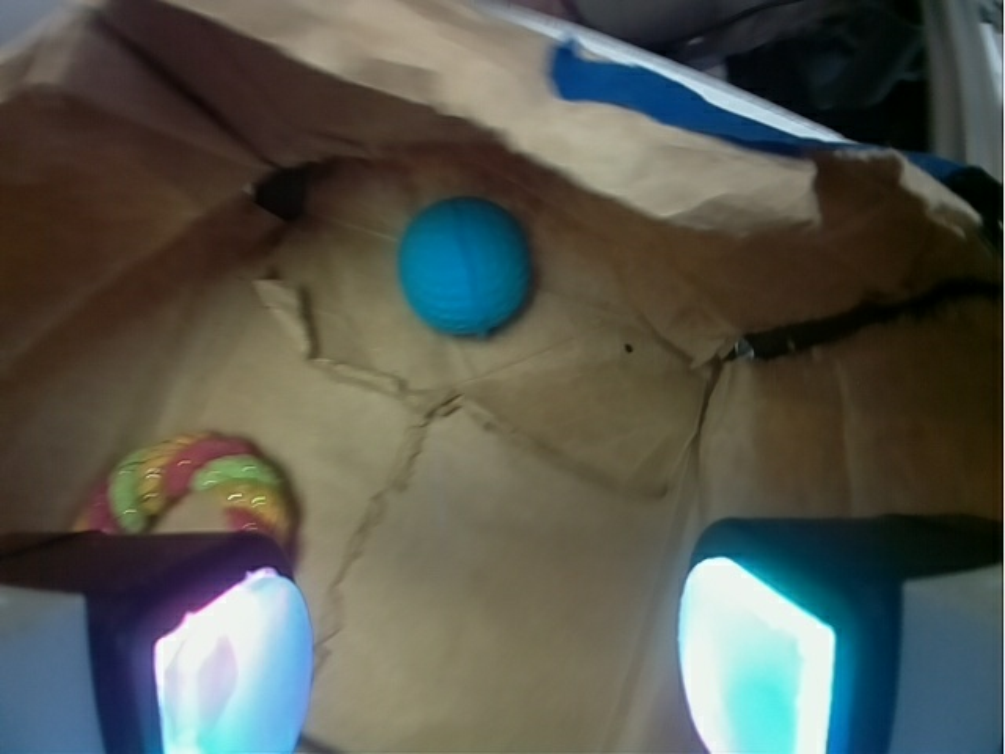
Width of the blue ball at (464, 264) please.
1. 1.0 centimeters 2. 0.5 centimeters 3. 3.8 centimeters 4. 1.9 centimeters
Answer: 3. 3.8 centimeters
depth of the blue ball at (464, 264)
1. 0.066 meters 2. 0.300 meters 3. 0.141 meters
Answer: 3. 0.141 meters
